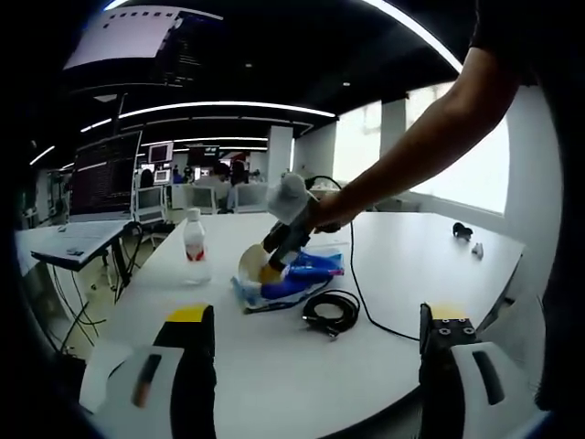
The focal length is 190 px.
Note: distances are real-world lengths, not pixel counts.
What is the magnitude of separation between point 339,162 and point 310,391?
4853mm

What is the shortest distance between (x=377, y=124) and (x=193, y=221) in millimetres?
3879

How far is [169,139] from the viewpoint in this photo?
428.5cm

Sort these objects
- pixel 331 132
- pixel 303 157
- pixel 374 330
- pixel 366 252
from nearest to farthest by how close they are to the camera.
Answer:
pixel 374 330 < pixel 366 252 < pixel 331 132 < pixel 303 157

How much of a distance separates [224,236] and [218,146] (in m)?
2.998

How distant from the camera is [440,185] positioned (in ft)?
7.420

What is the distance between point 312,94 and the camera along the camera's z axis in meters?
3.639

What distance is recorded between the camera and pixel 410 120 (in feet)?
8.307

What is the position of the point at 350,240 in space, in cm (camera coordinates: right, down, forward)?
(16.4, 6.3, 79.7)

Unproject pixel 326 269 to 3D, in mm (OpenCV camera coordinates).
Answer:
(38, 106, 464)

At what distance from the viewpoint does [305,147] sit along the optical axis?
632.4 cm

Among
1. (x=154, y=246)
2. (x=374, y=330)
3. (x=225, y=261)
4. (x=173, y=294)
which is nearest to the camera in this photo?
(x=374, y=330)

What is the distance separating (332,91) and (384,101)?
1174mm

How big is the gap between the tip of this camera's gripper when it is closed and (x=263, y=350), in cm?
20.2

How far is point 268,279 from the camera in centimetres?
34.9

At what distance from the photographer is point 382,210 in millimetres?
2924

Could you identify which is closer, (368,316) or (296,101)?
(368,316)

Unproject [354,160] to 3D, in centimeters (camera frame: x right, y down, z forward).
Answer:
(96.2, -146.6, 411.1)

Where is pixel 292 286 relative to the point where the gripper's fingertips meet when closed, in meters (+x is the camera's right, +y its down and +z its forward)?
(-0.039, 0.087, 0.296)

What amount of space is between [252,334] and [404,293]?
360 mm

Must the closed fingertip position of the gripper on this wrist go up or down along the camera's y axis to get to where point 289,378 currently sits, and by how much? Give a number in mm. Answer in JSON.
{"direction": "down", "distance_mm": 157}

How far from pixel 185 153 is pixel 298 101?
13.378 feet

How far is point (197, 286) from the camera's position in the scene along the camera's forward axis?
38.5 centimetres

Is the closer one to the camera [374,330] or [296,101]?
[374,330]

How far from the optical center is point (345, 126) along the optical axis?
426.5cm

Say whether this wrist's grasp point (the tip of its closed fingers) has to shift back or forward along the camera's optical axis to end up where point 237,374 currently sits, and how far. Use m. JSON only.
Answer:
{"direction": "forward", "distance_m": 0.069}

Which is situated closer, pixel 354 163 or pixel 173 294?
pixel 173 294
